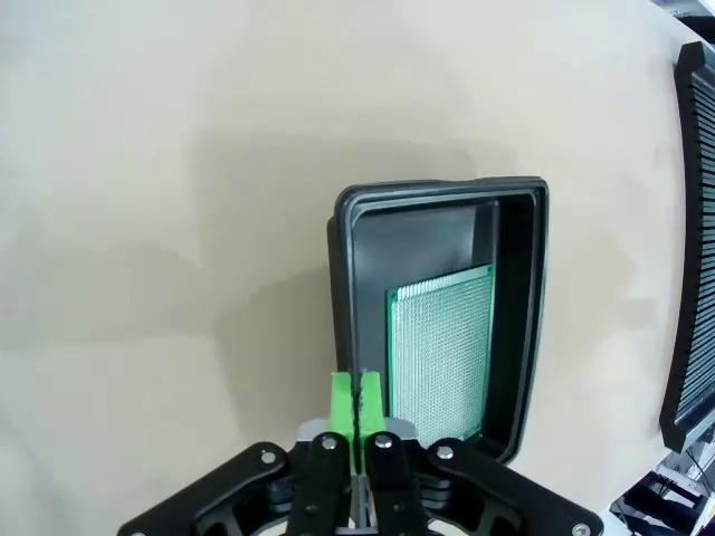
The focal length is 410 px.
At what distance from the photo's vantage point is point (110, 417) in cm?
18.0

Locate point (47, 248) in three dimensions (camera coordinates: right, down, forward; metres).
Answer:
(-0.156, -0.012, 0.158)

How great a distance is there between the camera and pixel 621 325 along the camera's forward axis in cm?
30.9

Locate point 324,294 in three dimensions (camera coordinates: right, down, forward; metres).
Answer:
(-0.018, 0.011, 0.212)

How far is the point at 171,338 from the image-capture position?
0.187 metres

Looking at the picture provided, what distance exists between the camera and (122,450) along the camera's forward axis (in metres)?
0.184

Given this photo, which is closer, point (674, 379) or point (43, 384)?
point (43, 384)

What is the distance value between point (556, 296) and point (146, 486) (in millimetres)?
302

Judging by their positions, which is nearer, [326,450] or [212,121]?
[326,450]

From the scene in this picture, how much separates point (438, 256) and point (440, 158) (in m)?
0.072

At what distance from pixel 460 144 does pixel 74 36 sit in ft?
0.752

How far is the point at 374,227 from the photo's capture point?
0.160 meters

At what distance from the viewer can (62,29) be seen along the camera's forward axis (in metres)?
0.140

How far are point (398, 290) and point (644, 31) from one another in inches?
15.47

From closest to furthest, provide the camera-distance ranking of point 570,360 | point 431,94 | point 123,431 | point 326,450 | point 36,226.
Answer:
point 326,450 < point 36,226 < point 123,431 < point 431,94 < point 570,360

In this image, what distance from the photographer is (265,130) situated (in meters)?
0.188

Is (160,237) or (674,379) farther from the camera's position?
(674,379)

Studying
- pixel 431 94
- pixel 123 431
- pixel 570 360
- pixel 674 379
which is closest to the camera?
pixel 123 431

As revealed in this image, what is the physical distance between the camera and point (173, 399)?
0.628 ft

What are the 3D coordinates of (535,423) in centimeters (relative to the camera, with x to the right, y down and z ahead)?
(14.2, 12.1, 28.6)

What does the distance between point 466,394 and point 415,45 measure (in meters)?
0.203

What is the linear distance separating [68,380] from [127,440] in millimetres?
47

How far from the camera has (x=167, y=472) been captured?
194mm
